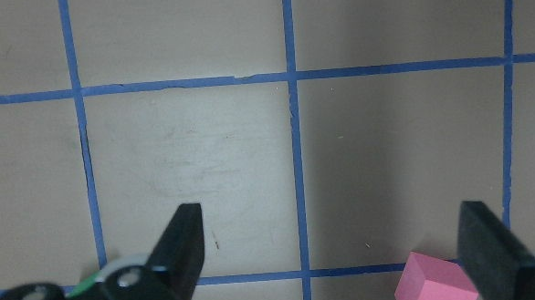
[INFO] the pink cube ahead of fingertips along the approach axis: 9.9 inches
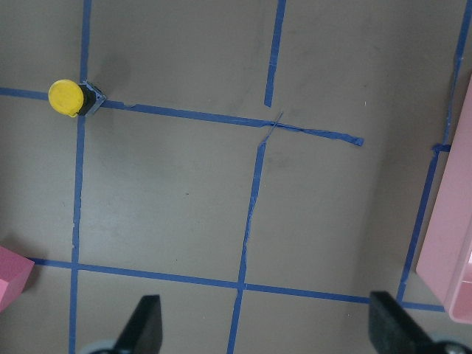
[INFO] the pink cube near (15, 267) ahead of fingertips along the approach axis: 11.6 inches
